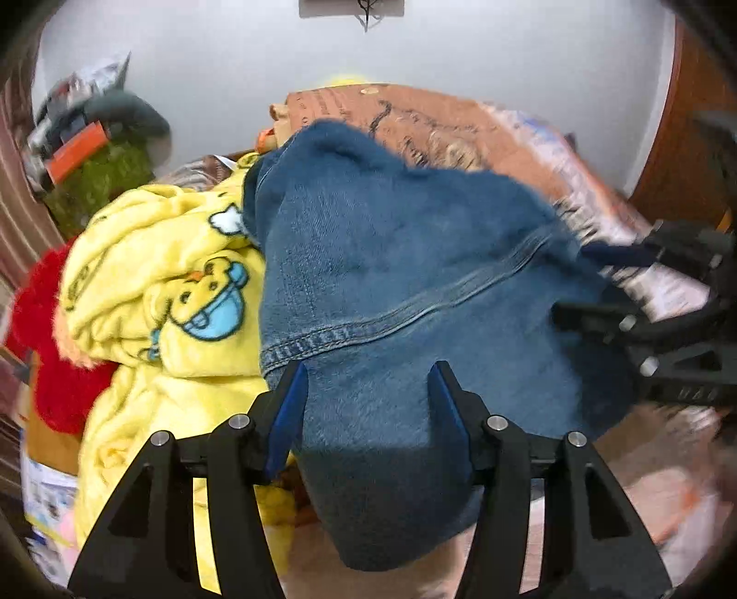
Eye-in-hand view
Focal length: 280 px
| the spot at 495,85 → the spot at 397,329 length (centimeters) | 143.4 |
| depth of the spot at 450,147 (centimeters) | 39.1 |
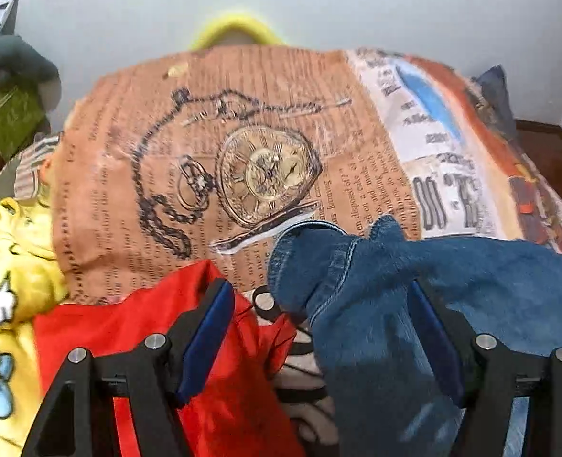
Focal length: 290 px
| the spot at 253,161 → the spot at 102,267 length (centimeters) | 20.7 |
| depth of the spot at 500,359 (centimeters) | 5.6 |
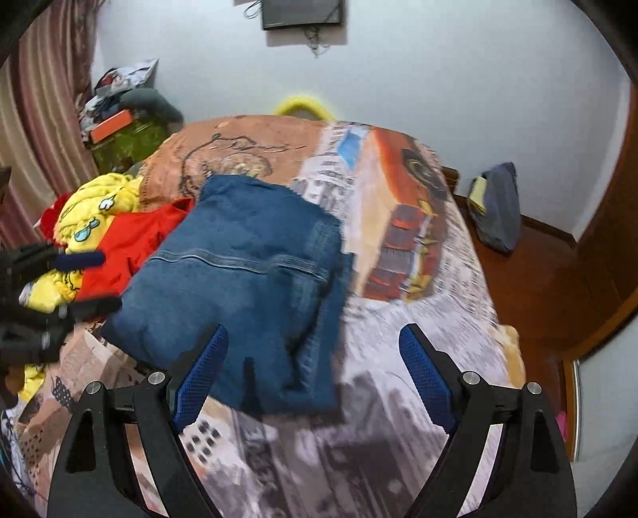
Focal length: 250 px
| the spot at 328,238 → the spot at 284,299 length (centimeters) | 7.7 |
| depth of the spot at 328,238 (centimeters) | 23.5 |
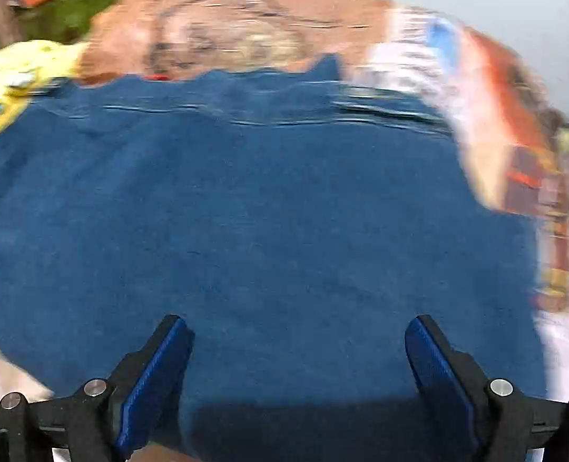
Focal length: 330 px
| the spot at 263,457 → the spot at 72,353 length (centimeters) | 9.8 |
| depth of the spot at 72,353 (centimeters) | 12.1 |
